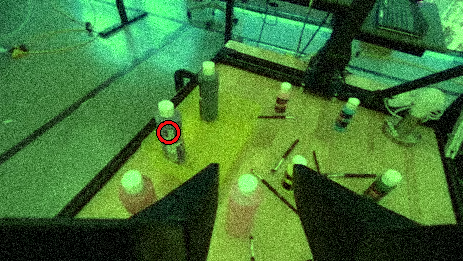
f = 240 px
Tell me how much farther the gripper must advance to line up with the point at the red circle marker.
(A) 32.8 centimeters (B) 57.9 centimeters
A
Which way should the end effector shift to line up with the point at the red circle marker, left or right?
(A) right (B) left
B
